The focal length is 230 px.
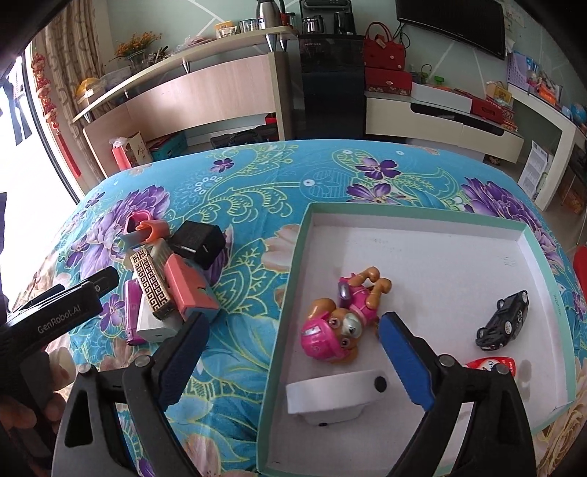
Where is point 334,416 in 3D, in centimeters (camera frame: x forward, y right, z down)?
(11.4, 2.7, 10.4)

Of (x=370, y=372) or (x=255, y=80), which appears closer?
(x=370, y=372)

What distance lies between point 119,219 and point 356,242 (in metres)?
0.373

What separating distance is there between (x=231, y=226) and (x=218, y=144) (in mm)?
1136

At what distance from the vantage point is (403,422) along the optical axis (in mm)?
108

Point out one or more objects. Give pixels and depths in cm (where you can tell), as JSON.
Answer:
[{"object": "white tray", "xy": [422, 253], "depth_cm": 19.6}, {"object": "pink puppy toy", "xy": [341, 321], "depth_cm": 13.5}, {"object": "black toy car", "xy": [505, 319]}]

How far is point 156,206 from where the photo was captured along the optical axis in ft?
1.001

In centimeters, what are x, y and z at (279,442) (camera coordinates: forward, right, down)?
(11.3, -0.9, 13.0)

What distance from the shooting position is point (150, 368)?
2.44 inches

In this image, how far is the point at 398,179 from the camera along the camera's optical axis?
276mm

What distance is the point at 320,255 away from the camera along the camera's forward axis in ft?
0.692

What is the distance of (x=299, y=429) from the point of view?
118mm

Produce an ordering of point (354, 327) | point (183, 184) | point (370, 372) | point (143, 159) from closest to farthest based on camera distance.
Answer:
point (370, 372)
point (354, 327)
point (183, 184)
point (143, 159)

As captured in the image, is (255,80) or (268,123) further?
(268,123)

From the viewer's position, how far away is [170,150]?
1.343 m

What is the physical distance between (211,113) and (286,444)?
1.596 meters

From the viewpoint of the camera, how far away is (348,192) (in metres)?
0.269

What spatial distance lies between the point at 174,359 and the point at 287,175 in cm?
27.7
